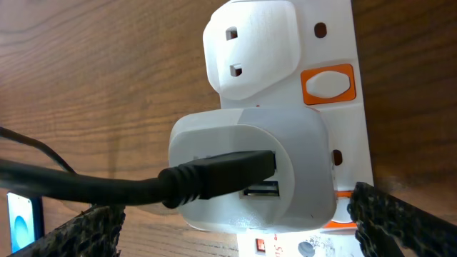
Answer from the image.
<question>What's the sideways correction so the jaws line up with the phone? Answer in a sentence.</question>
<answer>The TCP must translate sideways to align with the phone, by 9.7 in left.</answer>
<question>Distance the end effector must still advance to draw level with the phone? Answer in a sentence.</question>
<answer>The approach depth from the fingertips to the phone is about 5.5 in.</answer>
